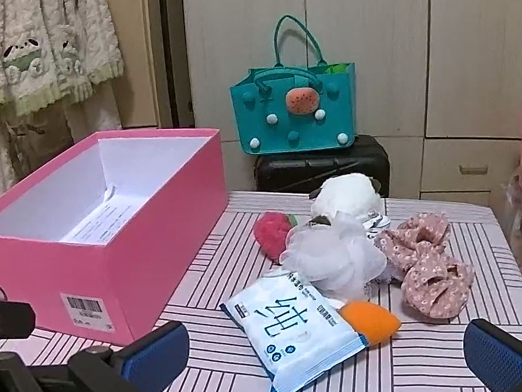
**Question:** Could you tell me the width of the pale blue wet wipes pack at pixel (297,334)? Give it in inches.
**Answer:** About 2.8 inches.

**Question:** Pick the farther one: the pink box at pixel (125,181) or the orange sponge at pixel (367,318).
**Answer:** The pink box.

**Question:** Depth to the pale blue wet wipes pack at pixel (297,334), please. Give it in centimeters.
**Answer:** About 33.5 centimeters.

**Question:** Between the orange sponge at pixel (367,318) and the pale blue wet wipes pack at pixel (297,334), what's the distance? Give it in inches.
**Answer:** About 2.3 inches.

